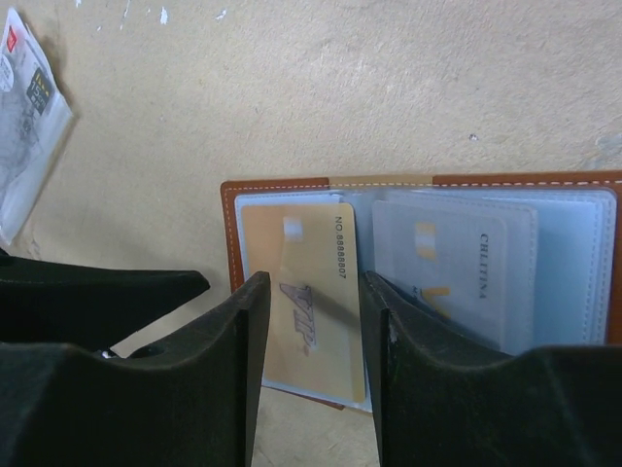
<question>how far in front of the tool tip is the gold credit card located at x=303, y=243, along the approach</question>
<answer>About 0.014 metres.</answer>
